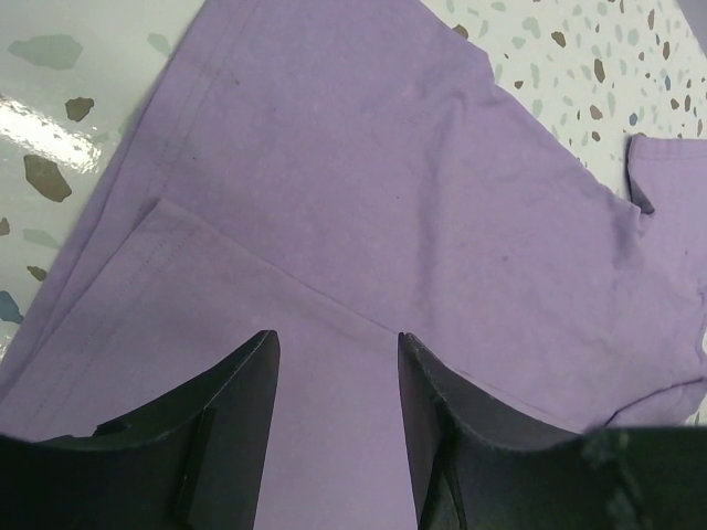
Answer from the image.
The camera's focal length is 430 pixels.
| the cloth at pixel (387, 166) camera range | 27 centimetres |
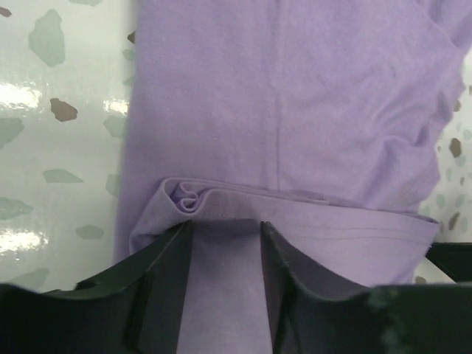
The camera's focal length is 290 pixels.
| the shirt at pixel (295, 110) camera range | 17 centimetres |
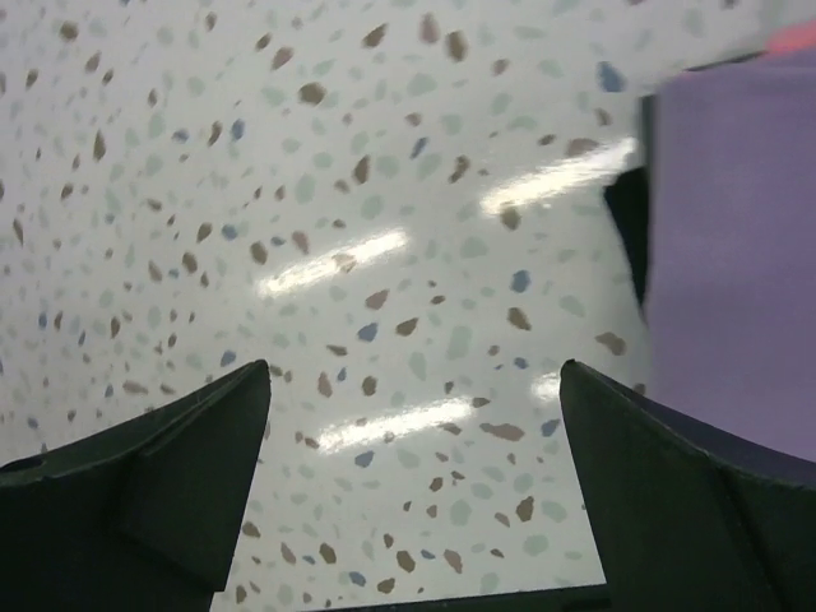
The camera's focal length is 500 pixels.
| the lavender tee at pixel (733, 242) camera range | 21 centimetres |
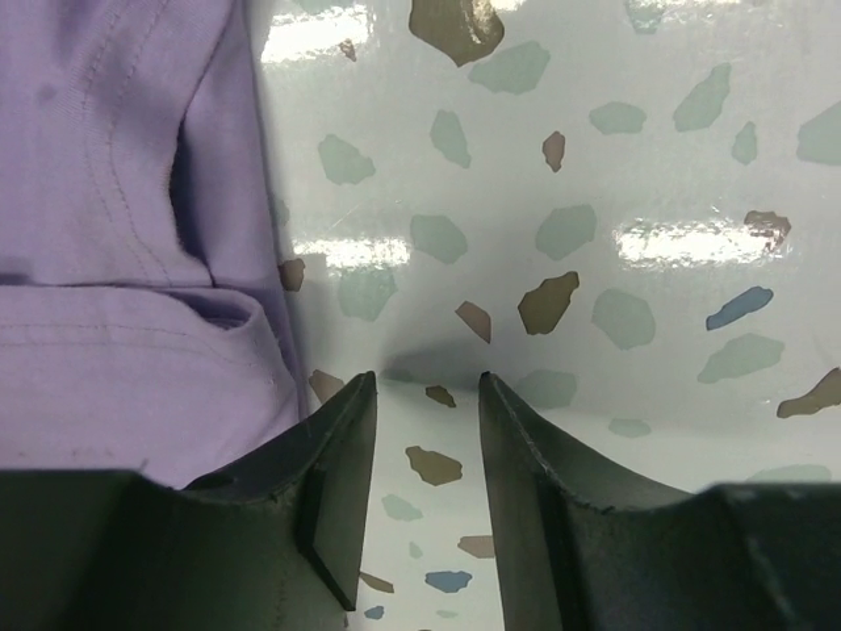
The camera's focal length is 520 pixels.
| the shirt at pixel (120, 197) camera range | 13 centimetres |
